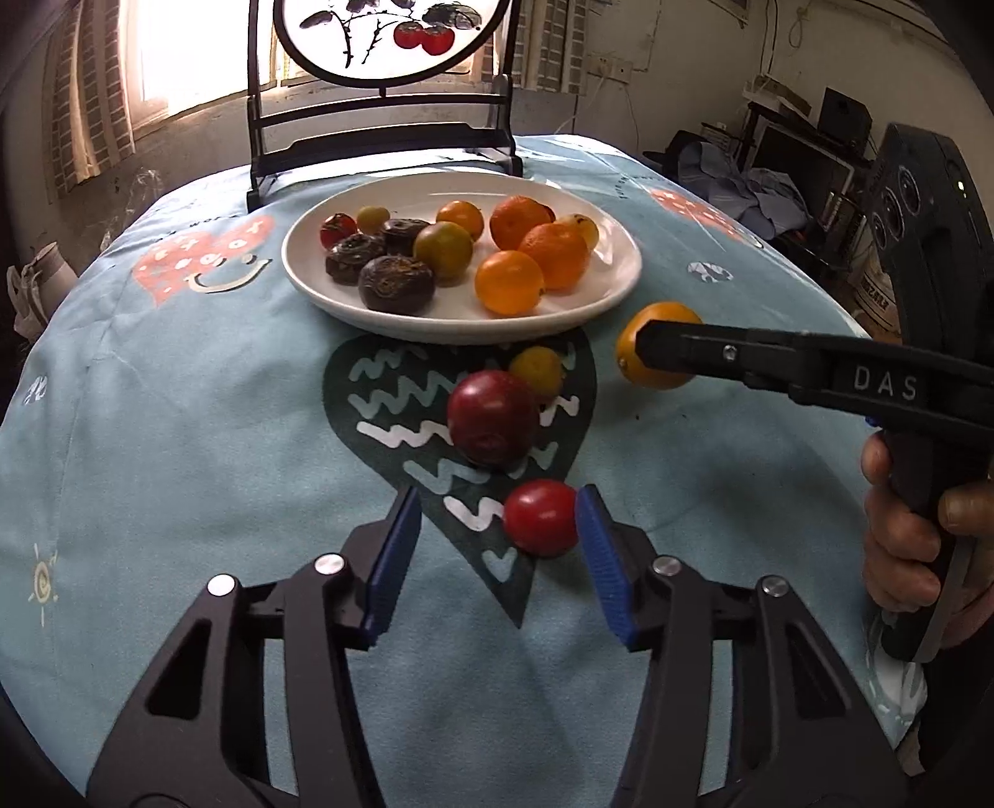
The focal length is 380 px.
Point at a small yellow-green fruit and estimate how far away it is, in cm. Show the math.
Pixel: (538, 367)
Opposite edges: (522, 351), (560, 393)
Span in the image = sqrt((560 - 522)**2 + (393 - 351)**2) = 57 px
Actual span ~ 2.7 cm
Depth = focal length * actual span / span in the image = 380 * 2.7 / 57 = 18.0 cm
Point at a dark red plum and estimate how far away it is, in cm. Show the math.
Pixel: (492, 419)
Opposite edges: (491, 469), (494, 369)
Span in the image = sqrt((494 - 491)**2 + (469 - 369)**2) = 100 px
Actual span ~ 4.0 cm
Depth = focal length * actual span / span in the image = 380 * 4.0 / 100 = 15.2 cm
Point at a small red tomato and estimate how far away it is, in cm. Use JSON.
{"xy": [538, 517], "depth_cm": 12.6}
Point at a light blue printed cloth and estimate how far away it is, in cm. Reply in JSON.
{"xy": [186, 404], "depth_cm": 15.7}
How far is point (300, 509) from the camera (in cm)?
13.7
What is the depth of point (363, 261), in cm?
22.1
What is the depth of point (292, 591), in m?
0.064
